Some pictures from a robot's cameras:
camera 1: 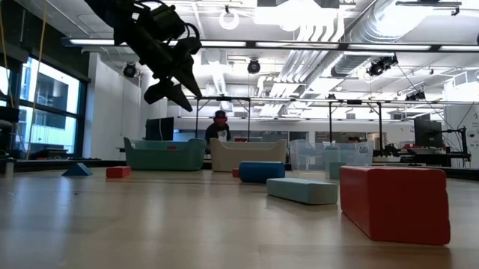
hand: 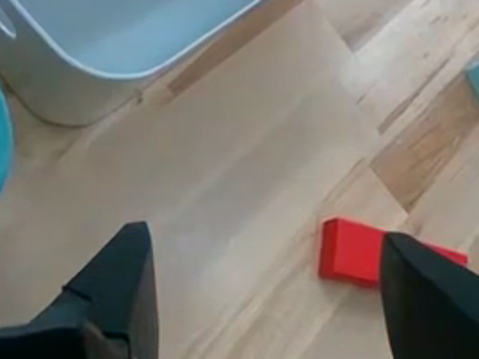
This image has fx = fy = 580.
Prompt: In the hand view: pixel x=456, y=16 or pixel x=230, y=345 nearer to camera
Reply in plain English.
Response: Closer: pixel x=230, y=345

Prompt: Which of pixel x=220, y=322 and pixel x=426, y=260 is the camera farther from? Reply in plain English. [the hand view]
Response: It's pixel x=220, y=322.

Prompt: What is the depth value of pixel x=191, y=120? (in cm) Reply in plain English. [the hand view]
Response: I'd estimate 28.1 centimeters.

